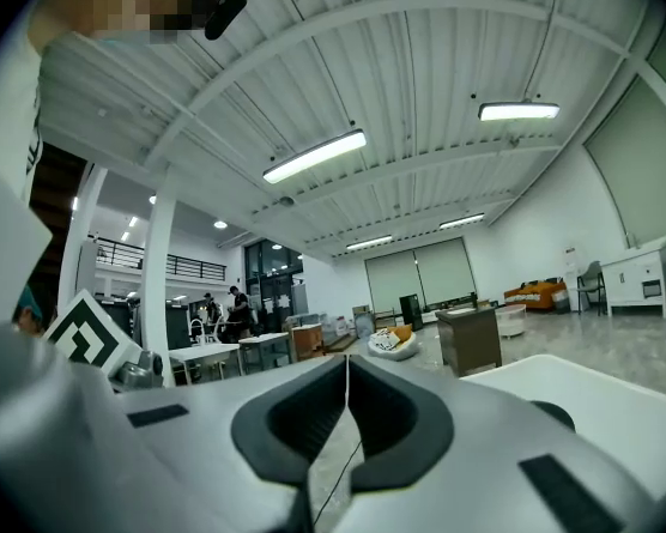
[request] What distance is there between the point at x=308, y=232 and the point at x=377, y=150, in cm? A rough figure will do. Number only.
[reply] 261
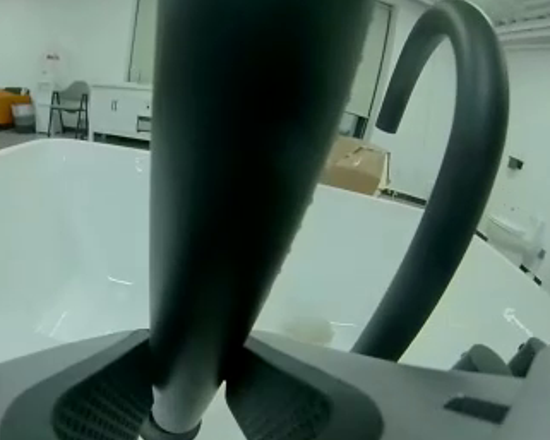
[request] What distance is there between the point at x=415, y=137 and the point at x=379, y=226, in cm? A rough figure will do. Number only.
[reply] 365
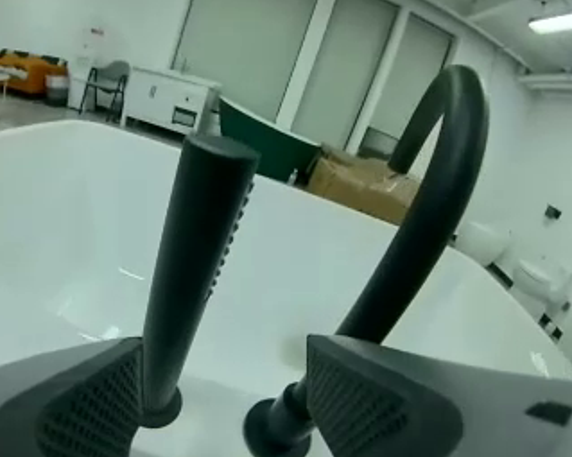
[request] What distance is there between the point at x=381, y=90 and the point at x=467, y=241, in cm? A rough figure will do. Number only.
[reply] 221
